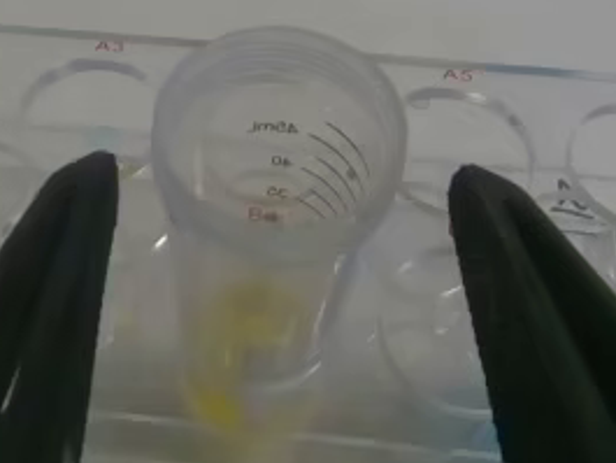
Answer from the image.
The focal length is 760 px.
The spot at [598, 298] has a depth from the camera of 0.092 m.
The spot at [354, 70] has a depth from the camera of 0.106 m.
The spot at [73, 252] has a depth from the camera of 0.091 m.
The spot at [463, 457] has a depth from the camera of 0.193 m.
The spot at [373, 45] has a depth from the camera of 0.257 m.
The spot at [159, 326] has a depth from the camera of 0.195 m.
